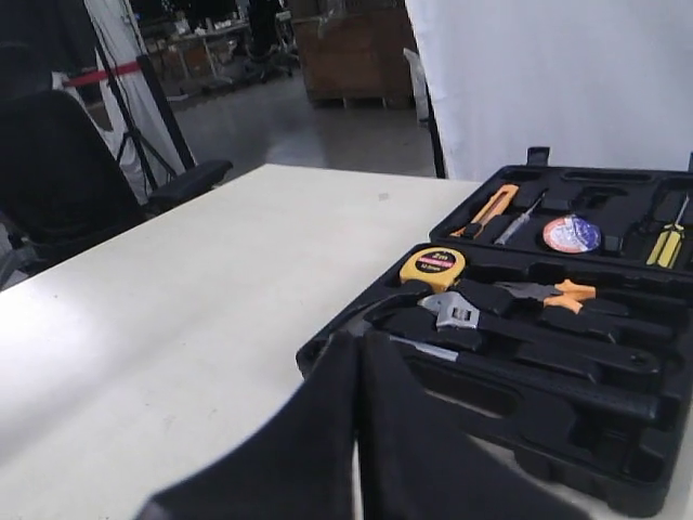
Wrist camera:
Which is closer to where the photo was taken from, the surface at (365, 268) or the surface at (173, 77)? Answer in a sentence.
Comparing the surface at (365, 268) and the surface at (173, 77), the smaller distance from the camera belongs to the surface at (365, 268).

Compute the depth of the surface at (117, 111) in camera coordinates. Answer in a sentence.
Looking through the camera, the surface at (117, 111) is about 3.40 m away.

Tell me if the surface at (649, 346) is nearer to the camera than 0.8 m.
Yep.

I'm trying to tell which is farther from the camera, the surface at (222, 284) or the surface at (457, 158). Answer in a sentence.
Between the surface at (222, 284) and the surface at (457, 158), the greater distance from the camera belongs to the surface at (457, 158).

Give me the range from the camera to the surface at (82, 198). Answer in a sentence.
Relative to the camera, the surface at (82, 198) sits at a depth of 1.37 m.

Give me the direct distance from the surface at (82, 198) to the surface at (117, 111). Answer in a sentence.
The segment joining the surface at (82, 198) and the surface at (117, 111) has a length of 2.28 m.

